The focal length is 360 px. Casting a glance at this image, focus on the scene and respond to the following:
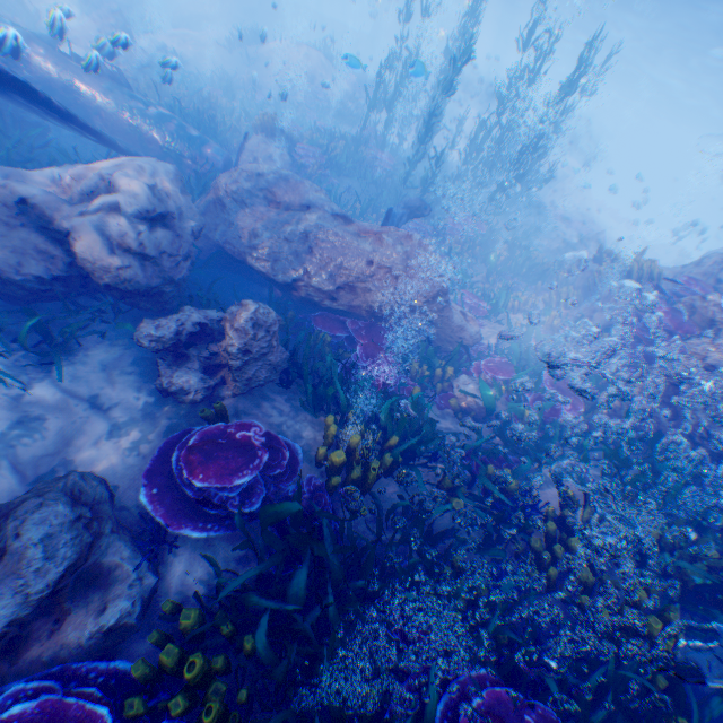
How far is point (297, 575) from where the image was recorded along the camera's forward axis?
376cm

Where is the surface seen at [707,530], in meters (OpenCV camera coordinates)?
(4.31, 2.10, 4.50)

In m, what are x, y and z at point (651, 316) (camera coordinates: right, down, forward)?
(6.83, -1.05, 8.52)

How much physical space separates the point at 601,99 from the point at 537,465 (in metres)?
84.0

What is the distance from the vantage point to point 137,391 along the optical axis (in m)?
5.66

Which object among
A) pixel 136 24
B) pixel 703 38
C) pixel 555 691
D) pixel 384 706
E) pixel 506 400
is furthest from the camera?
pixel 703 38

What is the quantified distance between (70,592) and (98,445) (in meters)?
1.98

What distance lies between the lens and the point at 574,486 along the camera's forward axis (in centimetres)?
508

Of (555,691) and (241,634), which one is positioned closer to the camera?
(555,691)

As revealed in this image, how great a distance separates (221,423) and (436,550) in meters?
3.34

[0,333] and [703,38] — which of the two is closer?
[0,333]

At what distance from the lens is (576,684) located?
11.9 ft

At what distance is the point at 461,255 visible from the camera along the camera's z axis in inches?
514

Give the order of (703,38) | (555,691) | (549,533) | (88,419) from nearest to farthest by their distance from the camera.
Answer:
(555,691), (549,533), (88,419), (703,38)

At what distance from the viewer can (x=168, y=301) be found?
256 inches

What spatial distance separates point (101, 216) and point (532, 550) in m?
7.41

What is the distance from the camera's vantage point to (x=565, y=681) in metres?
3.30

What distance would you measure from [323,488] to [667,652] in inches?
149

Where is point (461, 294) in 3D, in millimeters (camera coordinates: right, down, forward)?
(3183, -2140, 11508)

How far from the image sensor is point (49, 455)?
15.6 ft

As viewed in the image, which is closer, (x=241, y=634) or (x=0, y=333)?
(x=241, y=634)

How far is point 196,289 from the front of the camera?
757 cm

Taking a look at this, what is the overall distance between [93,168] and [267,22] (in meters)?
37.9
